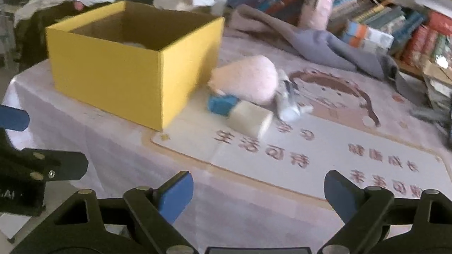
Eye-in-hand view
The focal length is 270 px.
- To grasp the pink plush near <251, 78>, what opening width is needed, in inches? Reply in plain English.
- The breadth of the pink plush near <251, 78> is about 2.7 in.
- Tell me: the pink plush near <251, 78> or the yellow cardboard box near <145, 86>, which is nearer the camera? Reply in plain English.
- The nearer to the camera, of the pink plush near <251, 78> and the yellow cardboard box near <145, 86>, is the yellow cardboard box.
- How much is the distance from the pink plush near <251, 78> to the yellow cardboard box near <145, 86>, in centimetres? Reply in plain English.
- Going straight from the pink plush near <251, 78> to the yellow cardboard box near <145, 86> covers 15.9 cm.
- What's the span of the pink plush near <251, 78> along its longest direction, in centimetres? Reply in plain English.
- From one end to the other, the pink plush near <251, 78> is roughly 10.3 cm.
